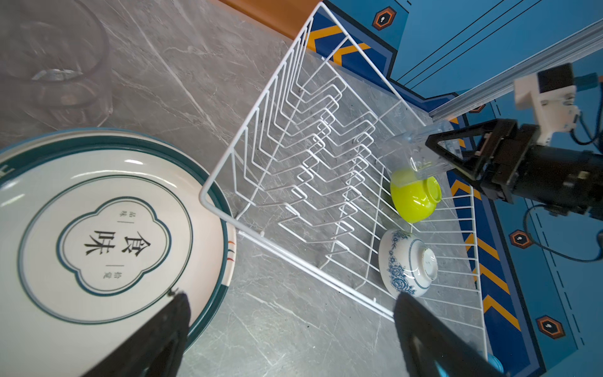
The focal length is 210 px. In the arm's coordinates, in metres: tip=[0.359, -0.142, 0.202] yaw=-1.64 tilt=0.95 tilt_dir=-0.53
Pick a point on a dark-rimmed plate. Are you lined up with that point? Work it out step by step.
Dark-rimmed plate: at (107, 235)
Going straight down, the gripper lands at: (215, 285)
Error right in the picture ≈ -0.093 m
Error up in the picture ≈ 0.041 m
Picture right, in the arm's axes = (cos(yaw), sin(yaw)) = (cos(-1.64), sin(-1.64)) = (-0.069, -0.998)
Picture up, in the arm's axes = (-sin(yaw), cos(yaw)) = (0.998, -0.069)
Move = error right * picture right + error up * picture up = -0.093 * (-0.069, -0.998) + 0.041 * (0.998, -0.069) = (0.047, 0.090) m
New position = tip + move = (0.359, -0.142) + (0.047, 0.090) = (0.406, -0.052) m
Length of the move = sqrt(0.047^2 + 0.090^2) = 0.102 m
Lined up (within 0.02 m)? 0.102 >= 0.02, so no
